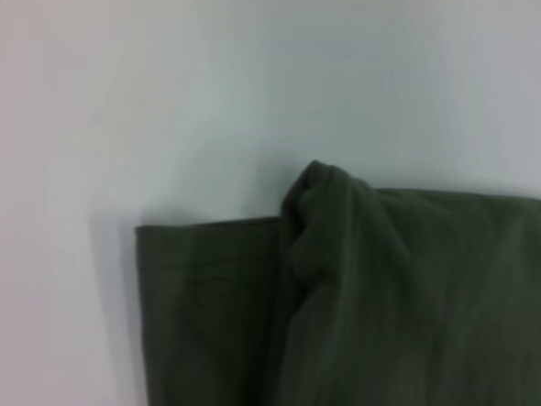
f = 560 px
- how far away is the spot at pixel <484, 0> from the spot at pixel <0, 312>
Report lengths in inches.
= 11.4
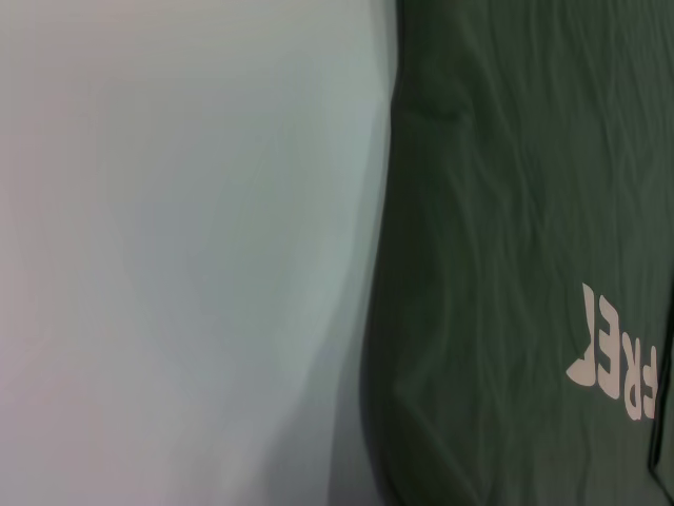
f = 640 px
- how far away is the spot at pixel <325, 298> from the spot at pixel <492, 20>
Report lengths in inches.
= 6.6
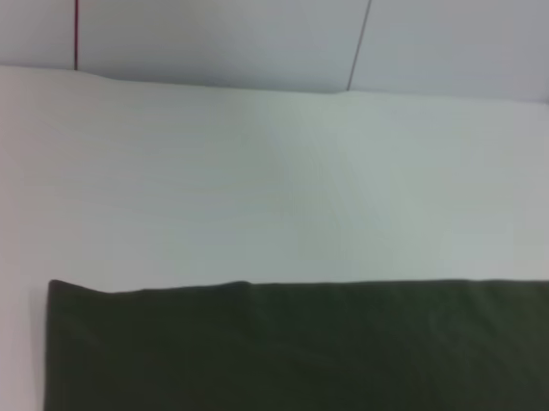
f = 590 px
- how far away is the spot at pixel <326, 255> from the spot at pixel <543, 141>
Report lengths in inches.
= 18.1
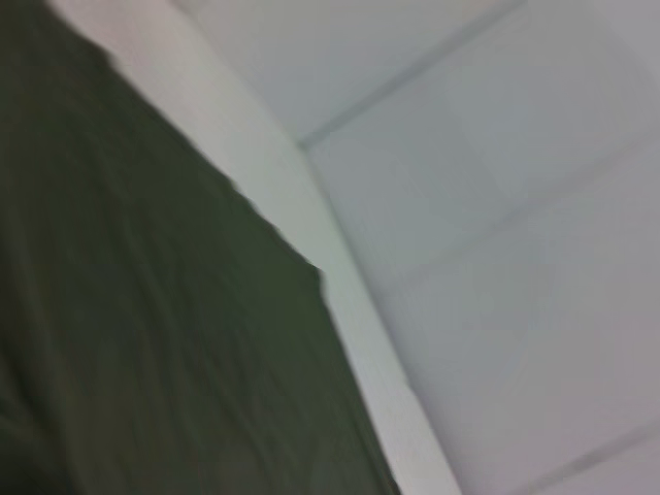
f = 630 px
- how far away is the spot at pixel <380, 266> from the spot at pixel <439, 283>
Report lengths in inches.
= 4.4
